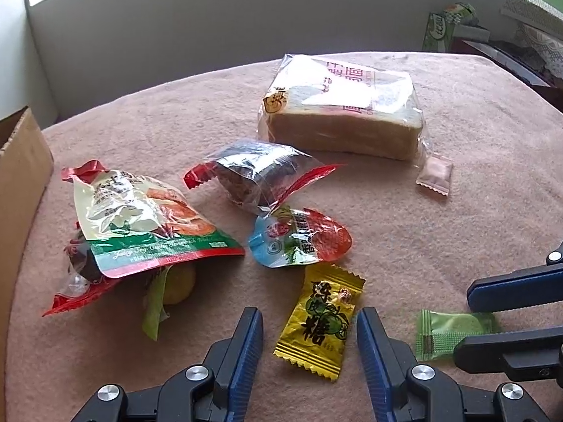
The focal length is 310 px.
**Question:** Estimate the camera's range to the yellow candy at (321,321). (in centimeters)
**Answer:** 12.0

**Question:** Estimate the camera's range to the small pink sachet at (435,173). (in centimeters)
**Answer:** 18.9

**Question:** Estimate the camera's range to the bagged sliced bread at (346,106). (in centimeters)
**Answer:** 18.4

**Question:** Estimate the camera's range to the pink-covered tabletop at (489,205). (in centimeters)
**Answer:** 17.9

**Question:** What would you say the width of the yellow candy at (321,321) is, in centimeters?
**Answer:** 2.4

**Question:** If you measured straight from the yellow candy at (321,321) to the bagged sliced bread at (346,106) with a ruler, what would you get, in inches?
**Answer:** 5.4

